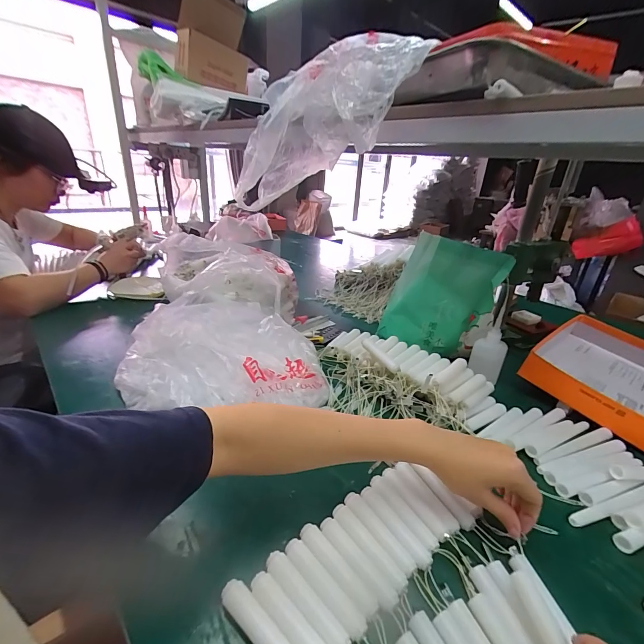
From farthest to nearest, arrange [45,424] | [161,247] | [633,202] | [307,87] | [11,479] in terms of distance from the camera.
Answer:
[633,202] > [161,247] > [307,87] > [45,424] > [11,479]

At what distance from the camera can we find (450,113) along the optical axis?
40.6cm

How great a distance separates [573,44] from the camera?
0.355m

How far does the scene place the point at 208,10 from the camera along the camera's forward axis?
816 millimetres

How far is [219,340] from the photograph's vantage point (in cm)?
57.8

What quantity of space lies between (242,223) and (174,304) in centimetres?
58.9

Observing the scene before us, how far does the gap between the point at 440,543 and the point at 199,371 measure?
39.1 centimetres

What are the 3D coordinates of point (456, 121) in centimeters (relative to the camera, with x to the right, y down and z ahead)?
(16.4, -24.6, 40.4)

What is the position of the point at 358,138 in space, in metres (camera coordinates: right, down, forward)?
(0.055, -0.276, 0.496)

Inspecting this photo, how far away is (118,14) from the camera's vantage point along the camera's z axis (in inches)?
53.63

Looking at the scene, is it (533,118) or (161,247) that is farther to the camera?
(161,247)

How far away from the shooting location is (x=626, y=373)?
0.623m

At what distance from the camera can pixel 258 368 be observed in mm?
508

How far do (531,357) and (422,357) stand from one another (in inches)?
6.92

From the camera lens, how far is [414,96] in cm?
44.5

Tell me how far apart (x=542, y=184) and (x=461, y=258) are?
0.220m

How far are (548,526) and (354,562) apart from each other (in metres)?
0.220

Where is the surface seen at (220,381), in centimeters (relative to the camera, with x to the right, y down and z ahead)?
(-15.5, 9.1, 50.3)

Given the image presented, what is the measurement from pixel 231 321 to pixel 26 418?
0.398 m

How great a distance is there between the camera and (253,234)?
1.093m

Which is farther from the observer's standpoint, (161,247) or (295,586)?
(161,247)

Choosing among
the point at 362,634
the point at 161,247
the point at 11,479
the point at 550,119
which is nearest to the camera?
the point at 11,479

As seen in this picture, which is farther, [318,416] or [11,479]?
[318,416]
